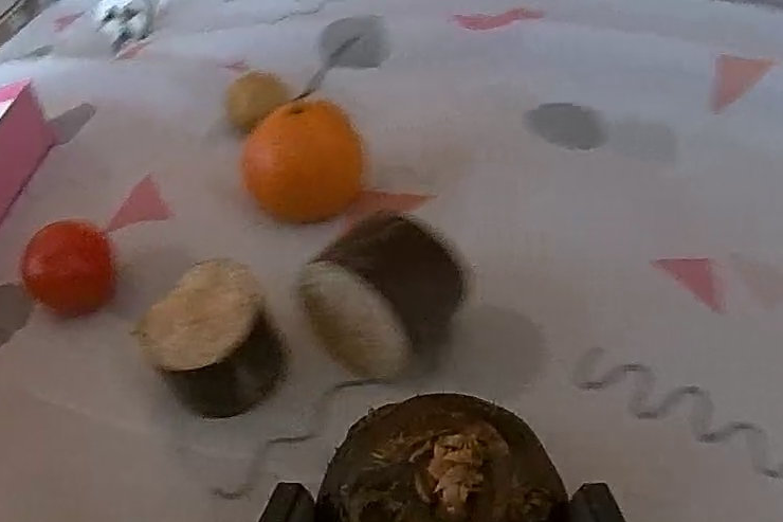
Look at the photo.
If a depth image from this camera shows near things brighter, would the orange at [304, 156] appear darker than the dark round fruit at [439, 514]? yes
Packing a shelf left to right in the order shown in the photo, does the red fruit at [69, 275] go in before or after the orange at [304, 156]? before
If the image were flipped only top to bottom, which side of the dark round fruit at [439, 514] would the orange at [304, 156] be on, right or left? left
A crop window is centered on the red fruit at [69, 275]. To re-center it on the dark round fruit at [439, 514], which way should it slide, right or left? right
In a re-render with exponential distance fog, which would show stronger contrast, the red fruit at [69, 275] or the dark round fruit at [439, 514]? the dark round fruit
